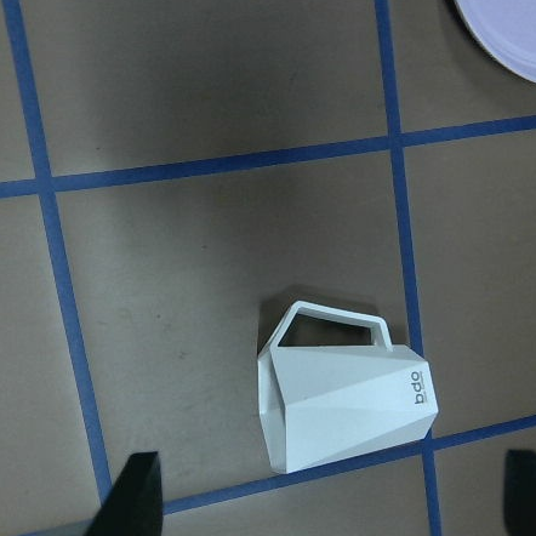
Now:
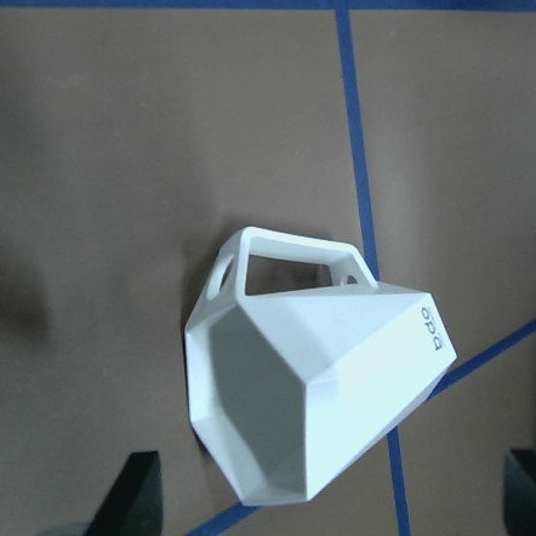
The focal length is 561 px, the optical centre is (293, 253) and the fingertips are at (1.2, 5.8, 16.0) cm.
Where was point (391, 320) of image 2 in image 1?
[377, 377]
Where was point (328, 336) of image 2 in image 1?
[317, 380]
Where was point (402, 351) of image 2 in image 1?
[379, 398]
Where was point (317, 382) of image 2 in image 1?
[295, 406]
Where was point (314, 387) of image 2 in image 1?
[292, 409]
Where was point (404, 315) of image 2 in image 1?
[392, 375]
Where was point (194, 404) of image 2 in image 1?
[260, 404]
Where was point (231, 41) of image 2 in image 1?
[301, 180]
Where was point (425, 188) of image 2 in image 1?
[475, 275]
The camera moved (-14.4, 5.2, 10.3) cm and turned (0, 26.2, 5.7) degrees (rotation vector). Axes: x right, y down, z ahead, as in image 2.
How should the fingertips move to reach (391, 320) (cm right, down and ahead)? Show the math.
Match in image 1: (377, 377)
Lens distortion: small
Corrected for the turn = (377, 377) rotated by (0, -26.2, -5.7) degrees = (127, 385)
Parallax in x = 127 - 391 = -264 px
Pixels from centre = 127 - 293 = -166 px
Depth = (focal length · move right - pixels from centre · move ahead) / parallax = (561 · (-14.4) - (-166) · 10.3) / (-264) = (-8078.4 - (-1709.8)) / (-264) = -6368.6 / (-264) = 24.1 cm
Right of the camera = (x - centre x) · depth / focal length = (391 - 293) · 24.1 / 561 = 4.2 cm
Down from the camera = (y - centre y) · depth / focal length = (320 - 253) · 24.1 / 561 = 2.9 cm
Offset = (right, down, depth) - fingertips = (4.2, 2.9, 24.1) - (1.2, 5.8, 16.0) = (3.0, -2.9, 8.1) cm
Would the fingertips close on that exact spot? no
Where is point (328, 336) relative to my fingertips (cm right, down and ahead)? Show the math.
Match in image 1: (317, 380)
Lens distortion: small
Corrected for the turn = (317, 380) rotated by (0, -26.2, -5.7) degrees = (61, 401)
Parallax in x = 61 - 328 = -267 px
Pixels from centre = 61 - 293 = -232 px
Depth = (focal length · move right - pixels from centre · move ahead) / parallax = (561 · (-14.4) - (-232) · 10.3) / (-267) = (-8078.4 - (-2389.6)) / (-267) = -5688.8 / (-267) = 21.3 cm
Right of the camera = (x - centre x) · depth / focal length = (328 - 293) · 21.3 / 561 = 1.3 cm
Down from the camera = (y - centre y) · depth / focal length = (336 - 253) · 21.3 / 561 = 3.2 cm
Offset = (right, down, depth) - fingertips = (1.3, 3.2, 21.3) - (1.2, 5.8, 16.0) = (0.1, -2.6, 5.3) cm
Would the fingertips close on that exact spot? no
